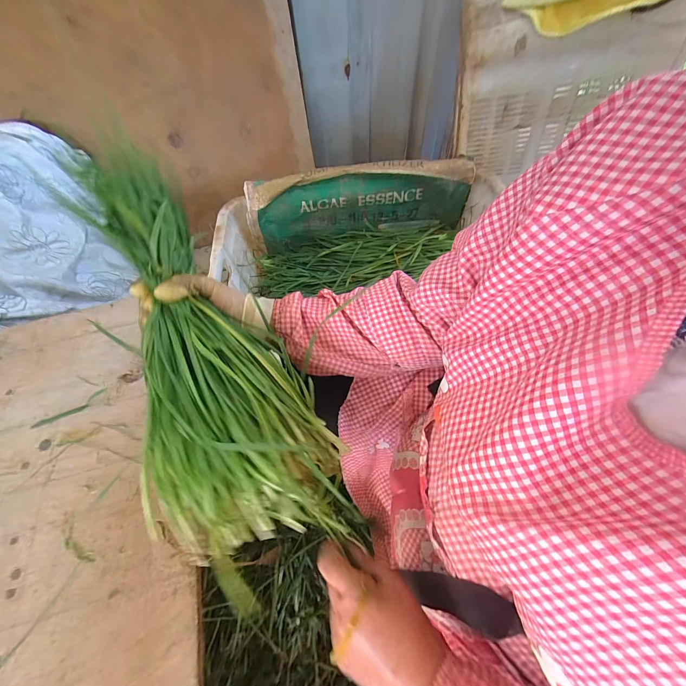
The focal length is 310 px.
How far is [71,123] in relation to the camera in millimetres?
833

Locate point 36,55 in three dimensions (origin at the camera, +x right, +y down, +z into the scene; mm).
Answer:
(-704, -659, 709)

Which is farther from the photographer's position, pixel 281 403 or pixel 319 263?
pixel 319 263

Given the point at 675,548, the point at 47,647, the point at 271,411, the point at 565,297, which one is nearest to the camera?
the point at 675,548

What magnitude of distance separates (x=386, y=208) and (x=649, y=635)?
812 millimetres

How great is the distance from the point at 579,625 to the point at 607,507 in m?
0.056

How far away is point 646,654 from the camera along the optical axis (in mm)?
133

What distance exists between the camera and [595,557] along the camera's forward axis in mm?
137

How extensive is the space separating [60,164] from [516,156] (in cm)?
115.6

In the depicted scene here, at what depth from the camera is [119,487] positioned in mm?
417

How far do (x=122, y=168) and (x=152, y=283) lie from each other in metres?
0.936

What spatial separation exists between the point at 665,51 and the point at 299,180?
68.0 centimetres

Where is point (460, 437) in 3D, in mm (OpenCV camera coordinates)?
(83, 67, 219)

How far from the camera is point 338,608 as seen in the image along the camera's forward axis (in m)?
0.241

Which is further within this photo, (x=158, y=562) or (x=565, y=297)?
(x=158, y=562)

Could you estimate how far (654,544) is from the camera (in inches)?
4.94

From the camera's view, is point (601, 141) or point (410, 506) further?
point (410, 506)

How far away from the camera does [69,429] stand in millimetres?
460

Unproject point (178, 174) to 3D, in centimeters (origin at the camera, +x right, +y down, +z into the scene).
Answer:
(-53.6, -55.0, 100.8)

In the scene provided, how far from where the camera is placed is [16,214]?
74.0cm

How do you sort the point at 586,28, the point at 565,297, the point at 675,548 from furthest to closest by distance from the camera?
the point at 586,28
the point at 565,297
the point at 675,548

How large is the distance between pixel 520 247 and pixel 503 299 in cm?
4.4

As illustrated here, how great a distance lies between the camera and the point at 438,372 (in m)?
0.383
